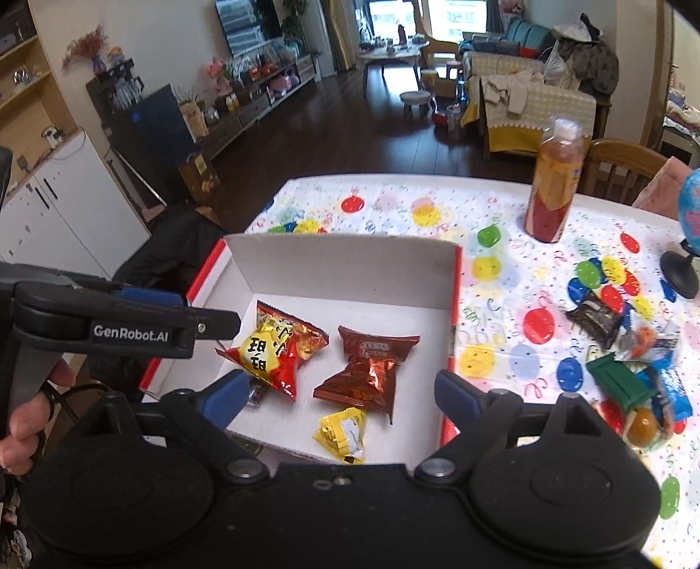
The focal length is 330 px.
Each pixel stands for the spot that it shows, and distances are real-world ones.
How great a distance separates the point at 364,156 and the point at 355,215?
178.9cm

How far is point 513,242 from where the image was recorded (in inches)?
16.92

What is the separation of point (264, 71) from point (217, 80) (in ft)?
2.100

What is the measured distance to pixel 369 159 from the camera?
6.787ft

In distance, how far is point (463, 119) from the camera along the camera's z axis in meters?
1.686

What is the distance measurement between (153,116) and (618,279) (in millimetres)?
2363

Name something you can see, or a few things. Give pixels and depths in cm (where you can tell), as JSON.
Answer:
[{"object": "brown foil bag", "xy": [367, 372], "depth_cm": 30.2}, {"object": "red-and-yellow snack bag", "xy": [274, 354], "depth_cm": 32.2}, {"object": "small yellow packet", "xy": [342, 433], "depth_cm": 28.2}, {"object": "wooden chair", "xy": [621, 171]}, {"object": "orange drink bottle", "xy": [554, 184], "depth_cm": 34.5}]

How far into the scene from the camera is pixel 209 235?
2.095ft

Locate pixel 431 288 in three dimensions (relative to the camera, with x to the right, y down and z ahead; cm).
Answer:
(9.9, -1.2, 35.9)

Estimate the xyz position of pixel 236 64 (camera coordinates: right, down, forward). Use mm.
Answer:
(-1086, -2374, 2554)

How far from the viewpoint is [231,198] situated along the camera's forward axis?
2061mm

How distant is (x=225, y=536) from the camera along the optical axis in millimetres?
38

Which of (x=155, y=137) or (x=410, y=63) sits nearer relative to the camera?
(x=155, y=137)

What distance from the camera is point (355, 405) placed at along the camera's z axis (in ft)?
0.987

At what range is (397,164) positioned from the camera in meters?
1.966

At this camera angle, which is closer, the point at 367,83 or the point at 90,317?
the point at 90,317

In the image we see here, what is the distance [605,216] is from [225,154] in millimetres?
2878

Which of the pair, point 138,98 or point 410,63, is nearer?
point 138,98
